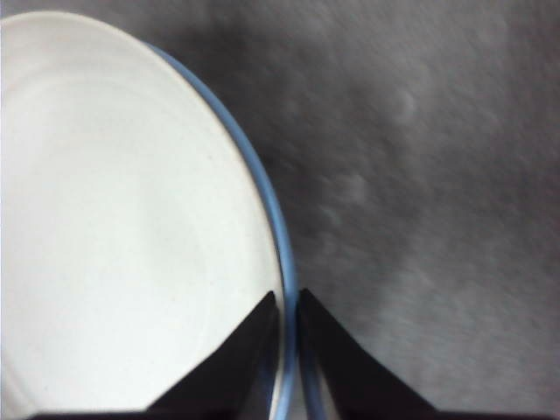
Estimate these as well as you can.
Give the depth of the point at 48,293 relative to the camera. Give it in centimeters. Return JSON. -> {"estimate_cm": 17.9}
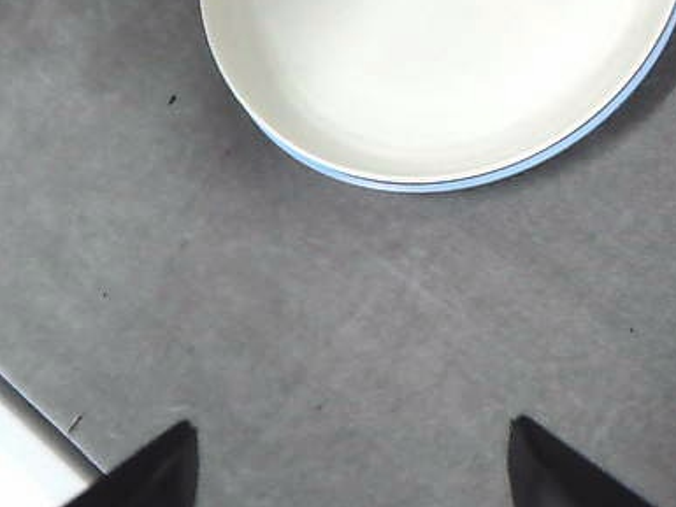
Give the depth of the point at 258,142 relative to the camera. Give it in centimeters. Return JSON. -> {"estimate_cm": 37.0}
